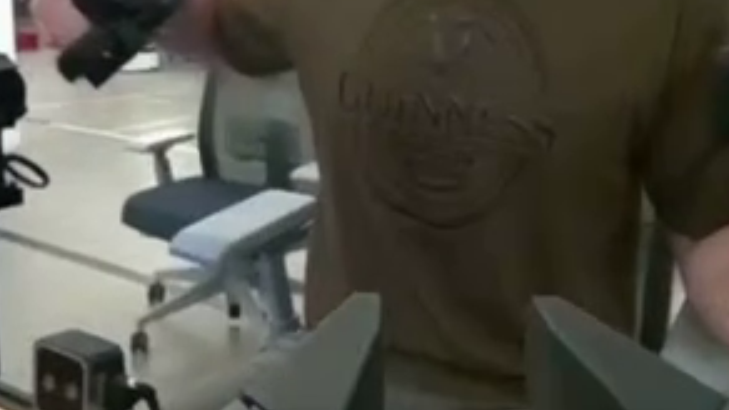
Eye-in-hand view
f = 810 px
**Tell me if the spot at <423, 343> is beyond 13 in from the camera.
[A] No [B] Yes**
[B] Yes

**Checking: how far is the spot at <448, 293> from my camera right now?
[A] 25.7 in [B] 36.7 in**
[A] 25.7 in

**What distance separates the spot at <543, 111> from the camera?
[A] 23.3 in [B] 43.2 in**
[A] 23.3 in

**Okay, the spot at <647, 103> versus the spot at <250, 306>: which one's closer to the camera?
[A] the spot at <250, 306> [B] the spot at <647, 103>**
[B] the spot at <647, 103>

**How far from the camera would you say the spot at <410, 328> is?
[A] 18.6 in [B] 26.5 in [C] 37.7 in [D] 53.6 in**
[B] 26.5 in

